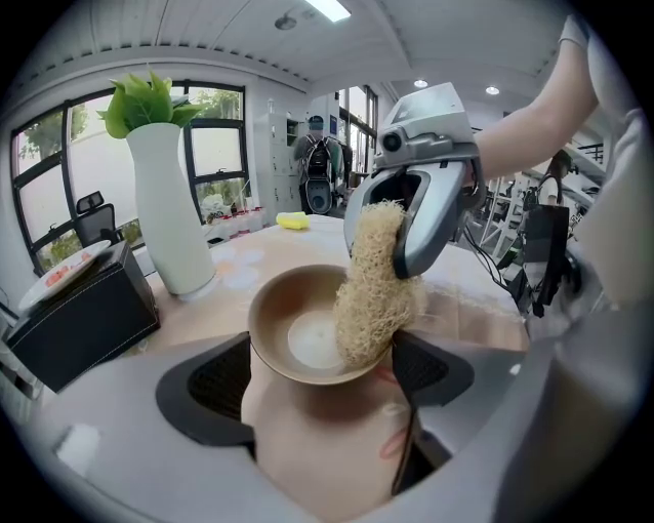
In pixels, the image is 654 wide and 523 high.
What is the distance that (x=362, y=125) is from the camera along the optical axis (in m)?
4.606

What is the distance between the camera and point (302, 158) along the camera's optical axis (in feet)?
5.757

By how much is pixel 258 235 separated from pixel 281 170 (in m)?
2.151

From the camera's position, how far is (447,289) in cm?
20.4

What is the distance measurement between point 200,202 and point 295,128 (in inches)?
73.57

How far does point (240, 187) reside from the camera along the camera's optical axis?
2.255 meters

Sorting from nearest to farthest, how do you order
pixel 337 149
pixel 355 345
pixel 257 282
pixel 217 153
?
pixel 355 345
pixel 257 282
pixel 217 153
pixel 337 149

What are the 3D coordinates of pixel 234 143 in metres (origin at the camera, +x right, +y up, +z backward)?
(-1.485, 1.912, -1.868)

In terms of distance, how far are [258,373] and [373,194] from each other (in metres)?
0.189

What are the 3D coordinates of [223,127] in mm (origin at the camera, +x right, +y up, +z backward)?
(-1576, 2066, -1622)

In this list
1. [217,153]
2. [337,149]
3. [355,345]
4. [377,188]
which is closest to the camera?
[355,345]

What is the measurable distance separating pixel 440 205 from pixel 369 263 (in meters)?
0.071

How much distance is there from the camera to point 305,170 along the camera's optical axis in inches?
71.06

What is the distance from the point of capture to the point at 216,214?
1912mm

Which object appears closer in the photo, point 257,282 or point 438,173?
point 438,173

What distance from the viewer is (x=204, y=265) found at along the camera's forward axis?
0.645 feet

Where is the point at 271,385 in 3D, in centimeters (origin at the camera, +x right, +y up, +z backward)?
(-4.4, -9.9, -10.0)

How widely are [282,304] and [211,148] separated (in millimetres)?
2833

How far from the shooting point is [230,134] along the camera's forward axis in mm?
1754

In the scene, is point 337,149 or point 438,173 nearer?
point 438,173

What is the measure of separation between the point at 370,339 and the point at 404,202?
13.0 cm

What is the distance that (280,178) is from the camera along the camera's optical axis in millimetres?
2081

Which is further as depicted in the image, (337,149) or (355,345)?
(337,149)
